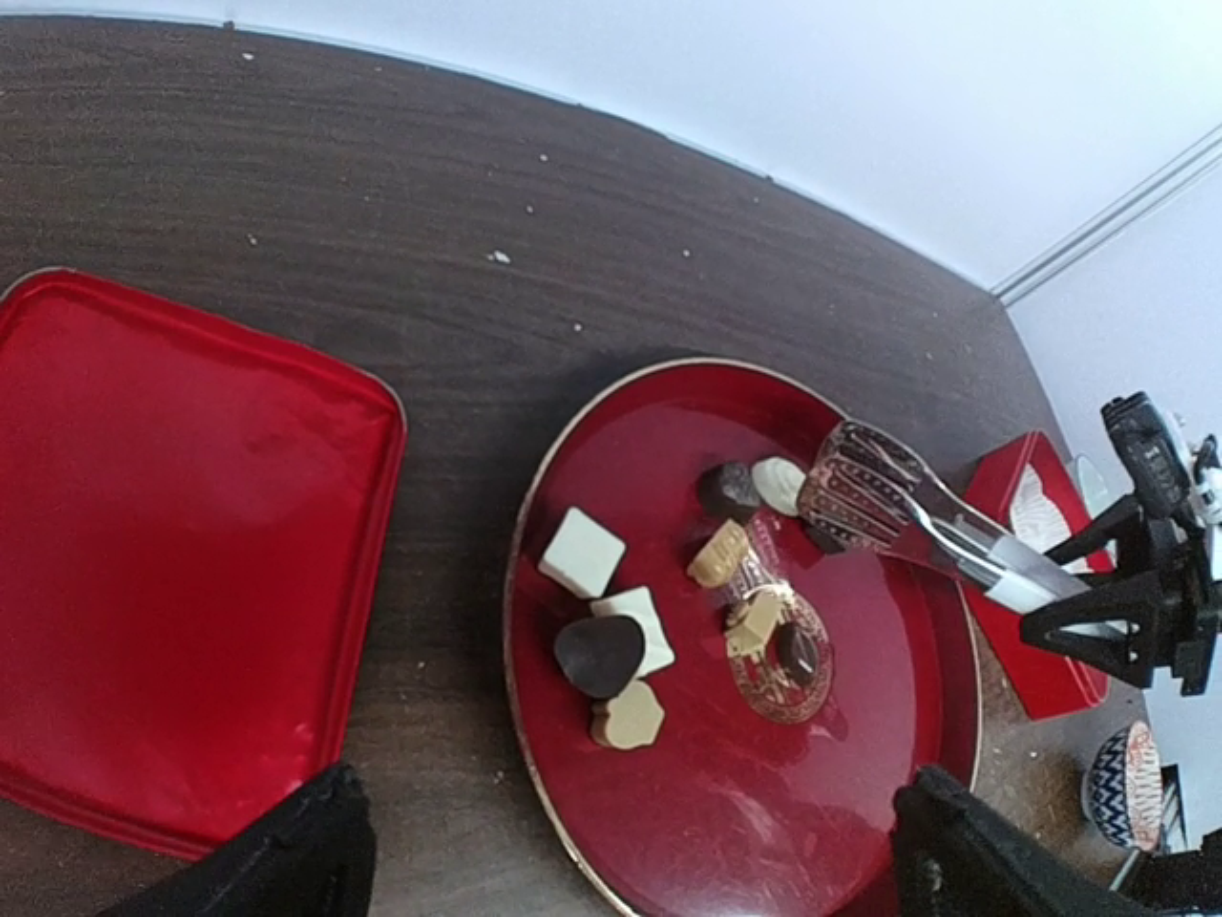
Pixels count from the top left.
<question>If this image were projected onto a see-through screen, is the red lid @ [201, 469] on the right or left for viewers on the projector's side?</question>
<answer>left</answer>
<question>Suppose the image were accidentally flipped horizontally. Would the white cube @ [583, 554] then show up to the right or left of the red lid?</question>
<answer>left</answer>
